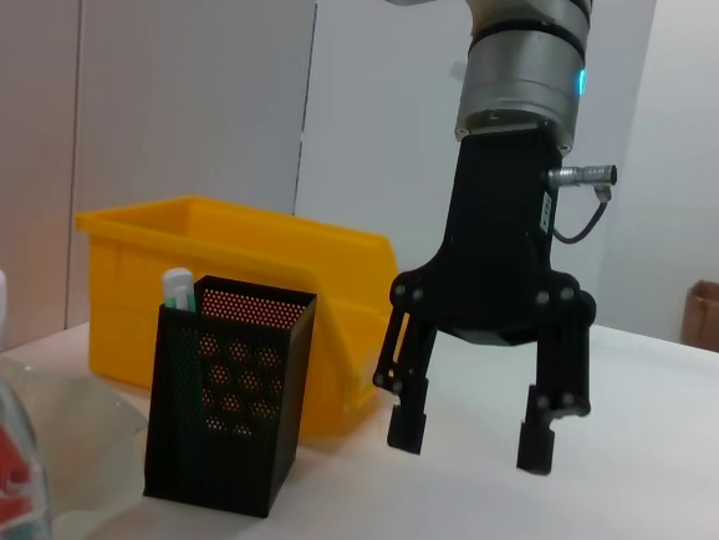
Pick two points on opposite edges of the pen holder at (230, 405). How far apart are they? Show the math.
Actual size ≈ 13.1 cm
Edges: (210, 508), (241, 281)
Apparent size = √((241 - 210)² + (508 - 281)²) = 229 px
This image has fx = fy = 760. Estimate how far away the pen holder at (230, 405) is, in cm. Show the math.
Depth = focal length × actual size / apparent size = 760 × 13.1 / 229 = 43.5 cm
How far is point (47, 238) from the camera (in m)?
0.600
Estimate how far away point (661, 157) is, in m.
2.753
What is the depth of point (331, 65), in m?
0.965
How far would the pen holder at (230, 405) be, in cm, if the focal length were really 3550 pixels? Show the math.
Depth = focal length × actual size / apparent size = 3550 × 13.1 / 229 = 203.1 cm
